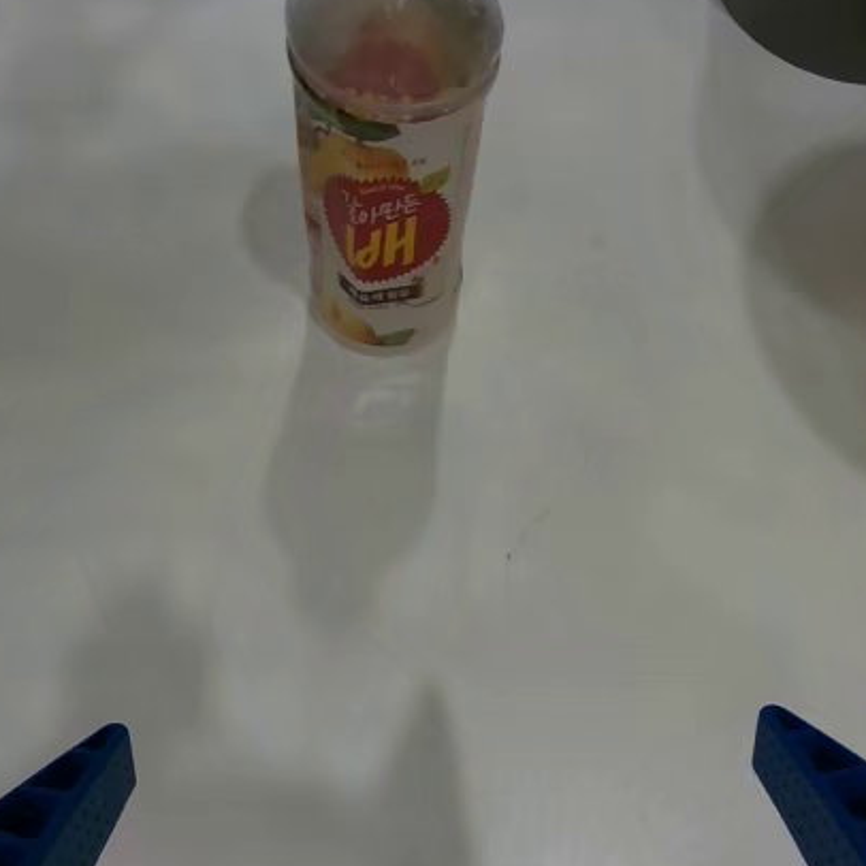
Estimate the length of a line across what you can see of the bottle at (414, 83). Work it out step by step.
Actual size ≈ 6.0 cm
Endpoints: (295, 83), (489, 83)
Size in pixels = 489 - 295 = 194 px
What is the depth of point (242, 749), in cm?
31.6
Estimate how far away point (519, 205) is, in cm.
41.9
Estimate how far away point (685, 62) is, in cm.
46.2
